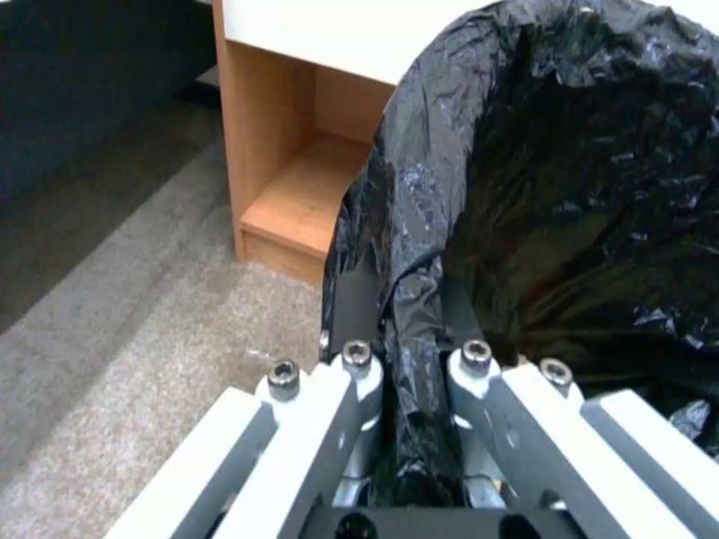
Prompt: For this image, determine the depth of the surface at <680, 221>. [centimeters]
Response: 17.3 centimeters.

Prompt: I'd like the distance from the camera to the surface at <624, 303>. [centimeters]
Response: 19.6 centimeters.

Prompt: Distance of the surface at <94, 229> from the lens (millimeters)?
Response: 630 millimeters.

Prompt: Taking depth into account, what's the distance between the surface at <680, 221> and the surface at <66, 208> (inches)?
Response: 32.9 inches.

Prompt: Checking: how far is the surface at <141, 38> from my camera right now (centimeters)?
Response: 45.9 centimeters.

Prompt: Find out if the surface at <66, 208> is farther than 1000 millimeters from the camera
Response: No.

